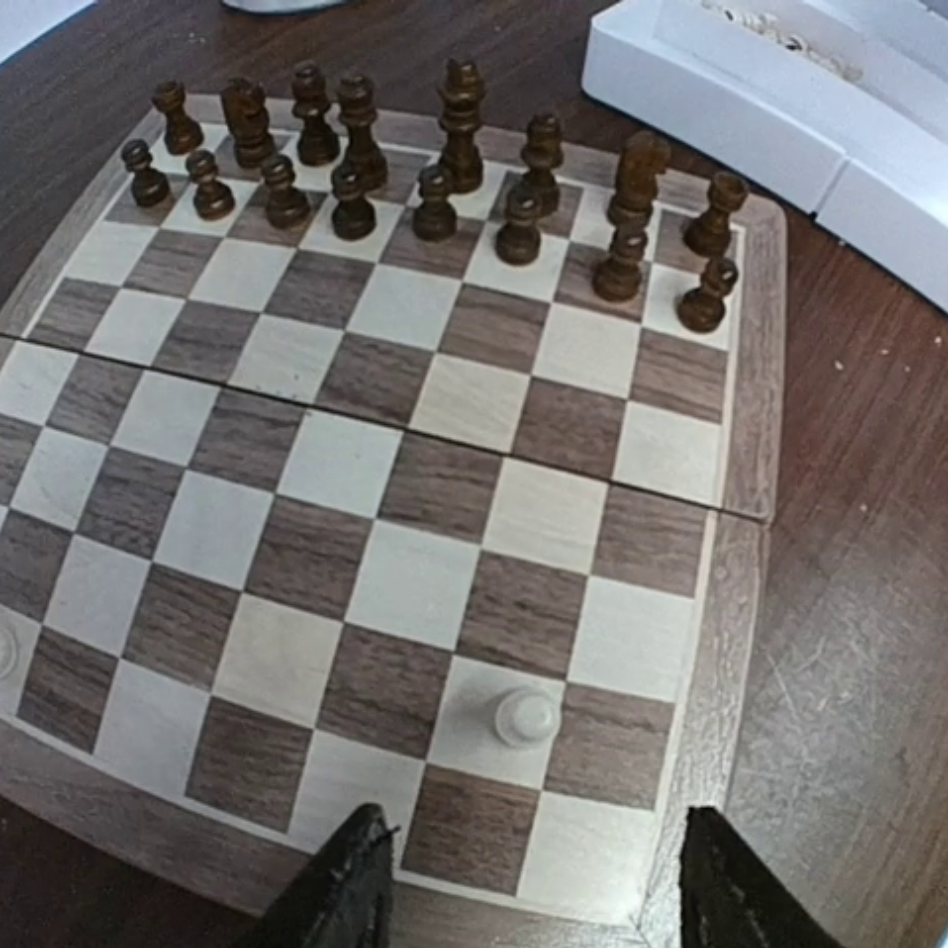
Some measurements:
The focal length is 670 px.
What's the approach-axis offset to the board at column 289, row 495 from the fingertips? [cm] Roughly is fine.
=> 10 cm
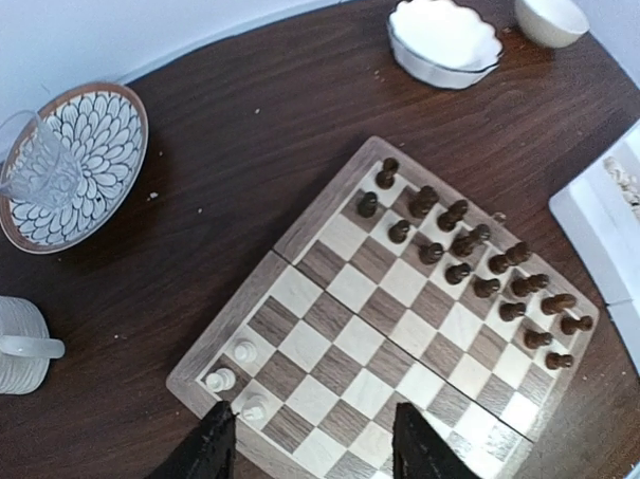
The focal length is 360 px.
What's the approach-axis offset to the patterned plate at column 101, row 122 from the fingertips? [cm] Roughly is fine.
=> 31 cm
